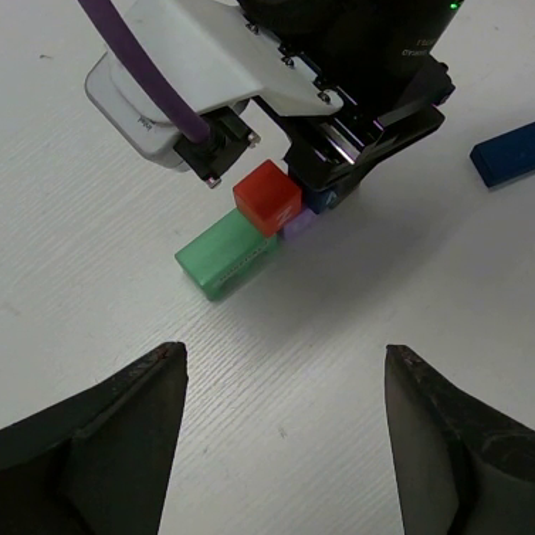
### To push the green bar away from the gripper, which side of it should your hand go on, right or left, as seen from the camera?
right

### Coming at the green bar from the side nearest the gripper: is that from the right or left in the image?
right

